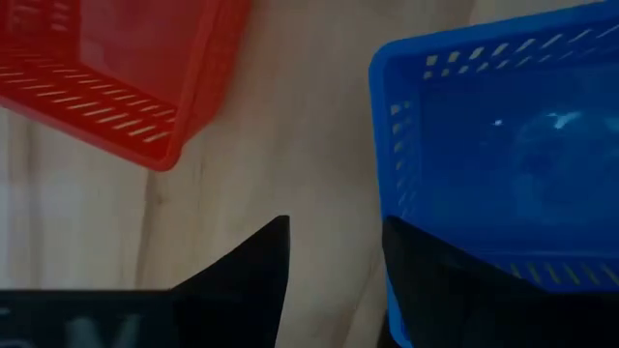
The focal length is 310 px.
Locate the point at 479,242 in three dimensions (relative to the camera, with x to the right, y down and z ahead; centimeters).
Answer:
(9.7, 3.8, 17.9)

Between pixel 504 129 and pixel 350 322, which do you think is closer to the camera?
pixel 504 129

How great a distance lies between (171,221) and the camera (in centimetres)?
19.7

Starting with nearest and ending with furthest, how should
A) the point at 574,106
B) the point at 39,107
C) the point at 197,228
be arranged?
1. the point at 39,107
2. the point at 574,106
3. the point at 197,228

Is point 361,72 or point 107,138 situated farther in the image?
point 361,72

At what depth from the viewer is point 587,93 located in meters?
0.154

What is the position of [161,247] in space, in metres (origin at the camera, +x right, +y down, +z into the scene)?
(-0.097, 0.046, 0.202)

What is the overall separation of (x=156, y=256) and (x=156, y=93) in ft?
0.342

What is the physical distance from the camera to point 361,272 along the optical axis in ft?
0.645

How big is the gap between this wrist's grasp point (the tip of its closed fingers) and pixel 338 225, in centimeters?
8.2

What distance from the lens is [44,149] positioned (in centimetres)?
19.1

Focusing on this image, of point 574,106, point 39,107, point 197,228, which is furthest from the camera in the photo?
point 197,228

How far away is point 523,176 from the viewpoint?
16.8 cm

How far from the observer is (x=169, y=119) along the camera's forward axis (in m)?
0.163

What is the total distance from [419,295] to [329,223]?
0.376 feet

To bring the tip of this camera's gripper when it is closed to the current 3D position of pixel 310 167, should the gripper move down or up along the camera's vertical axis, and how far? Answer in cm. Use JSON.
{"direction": "up", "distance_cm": 2.4}

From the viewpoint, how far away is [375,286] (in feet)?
0.650

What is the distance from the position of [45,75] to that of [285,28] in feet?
0.406

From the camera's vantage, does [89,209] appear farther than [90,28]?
Yes

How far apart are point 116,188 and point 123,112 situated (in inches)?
2.53

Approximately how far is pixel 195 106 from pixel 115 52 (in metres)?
0.083

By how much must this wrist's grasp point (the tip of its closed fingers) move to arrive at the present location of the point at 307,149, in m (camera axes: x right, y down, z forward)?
(-0.013, -0.035, 0.071)

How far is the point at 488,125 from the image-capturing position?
164 millimetres

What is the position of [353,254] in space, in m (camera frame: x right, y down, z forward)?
(0.026, 0.048, 0.194)

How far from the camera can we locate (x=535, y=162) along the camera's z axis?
0.166 meters

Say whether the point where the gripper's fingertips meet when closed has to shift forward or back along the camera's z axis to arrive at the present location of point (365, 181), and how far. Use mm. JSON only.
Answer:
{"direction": "forward", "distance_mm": 73}

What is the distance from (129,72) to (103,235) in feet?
0.347
